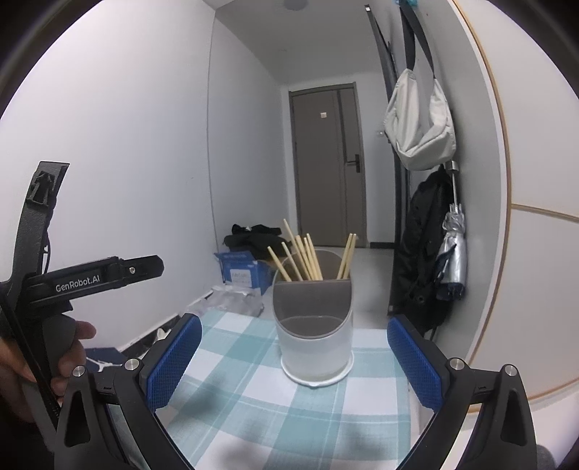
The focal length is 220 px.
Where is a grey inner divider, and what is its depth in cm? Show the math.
Position in the image: (308, 309)
Endpoints: (278, 321), (342, 279)
Size in pixels = sqrt((342 - 278)^2 + (321 - 279)^2) = 77 px
True size: about 10.2 cm
Depth = focal length * true size / size in pixels = 220 * 10.2 / 77 = 29.1 cm
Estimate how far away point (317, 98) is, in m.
2.237
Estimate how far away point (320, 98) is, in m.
2.228
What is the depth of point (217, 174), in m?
1.457
